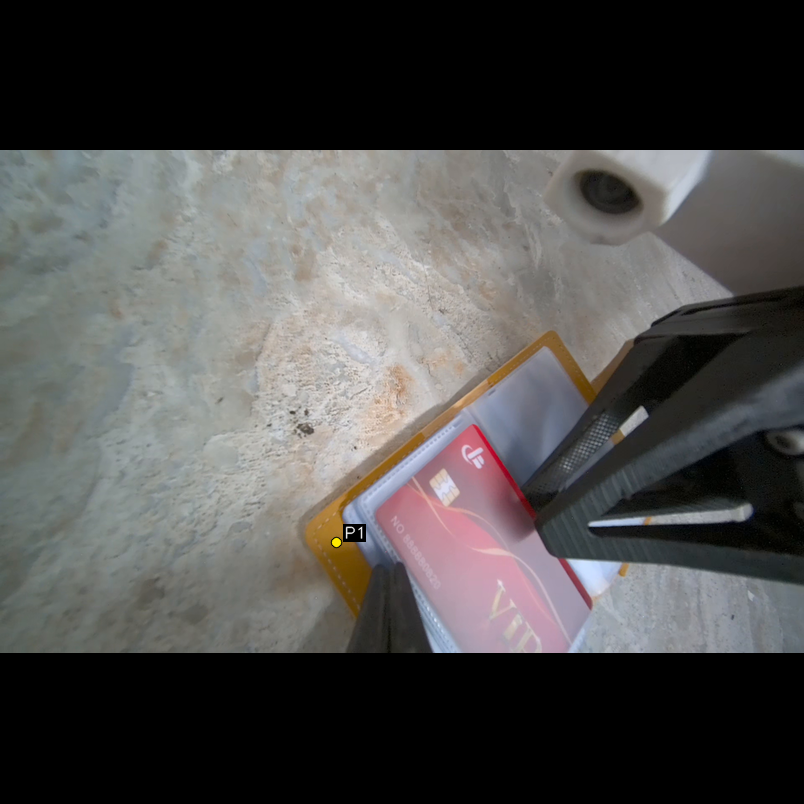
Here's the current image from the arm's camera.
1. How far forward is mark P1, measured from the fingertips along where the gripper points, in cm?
0.7 cm
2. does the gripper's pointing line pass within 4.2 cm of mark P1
yes
